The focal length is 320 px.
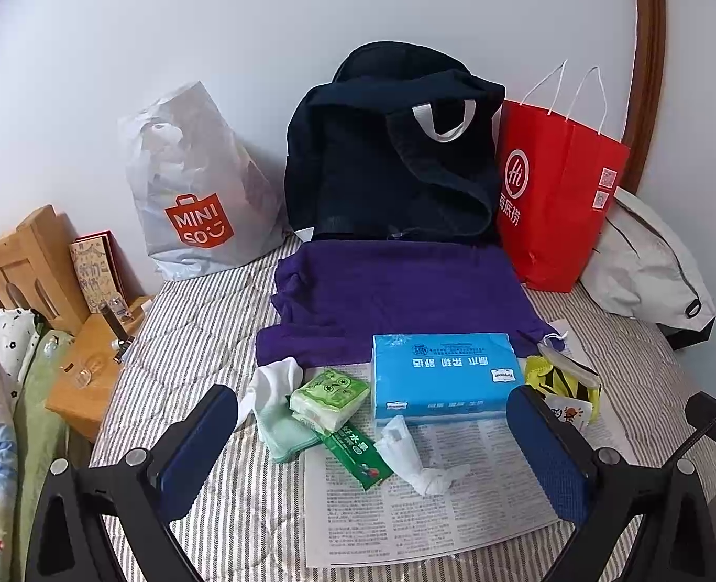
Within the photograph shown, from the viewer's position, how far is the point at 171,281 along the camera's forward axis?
1.654 feet

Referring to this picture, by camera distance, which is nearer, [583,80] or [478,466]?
[478,466]

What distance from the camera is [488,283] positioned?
48.4 cm

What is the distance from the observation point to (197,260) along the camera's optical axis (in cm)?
49.2

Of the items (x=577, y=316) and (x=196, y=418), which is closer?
(x=196, y=418)

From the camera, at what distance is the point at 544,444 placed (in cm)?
7.6

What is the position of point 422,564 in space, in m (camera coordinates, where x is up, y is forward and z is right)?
(-0.242, 0.203, 0.053)

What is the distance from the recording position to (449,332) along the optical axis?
408 mm

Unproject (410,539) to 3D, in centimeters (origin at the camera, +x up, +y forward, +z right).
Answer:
(-22.1, 22.0, 4.4)

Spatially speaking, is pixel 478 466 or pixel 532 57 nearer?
pixel 478 466

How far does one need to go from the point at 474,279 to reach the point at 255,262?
37.1 centimetres

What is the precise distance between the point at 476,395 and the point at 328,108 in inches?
17.89

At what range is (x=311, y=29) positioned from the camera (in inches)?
16.38

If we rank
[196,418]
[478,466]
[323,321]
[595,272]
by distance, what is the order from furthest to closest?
[595,272] > [323,321] > [478,466] > [196,418]

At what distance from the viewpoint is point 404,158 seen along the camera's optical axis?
1.477ft

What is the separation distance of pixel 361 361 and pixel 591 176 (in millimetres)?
405

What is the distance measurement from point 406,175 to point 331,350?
0.340 metres

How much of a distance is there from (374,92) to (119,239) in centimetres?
68.7

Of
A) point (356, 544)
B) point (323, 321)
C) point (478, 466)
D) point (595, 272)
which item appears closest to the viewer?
point (356, 544)

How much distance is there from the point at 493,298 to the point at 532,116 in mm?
301

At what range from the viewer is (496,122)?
1.678ft

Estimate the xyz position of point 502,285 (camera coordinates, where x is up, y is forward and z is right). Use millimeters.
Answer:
(9, 461, 222)

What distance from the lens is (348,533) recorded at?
0.226 m
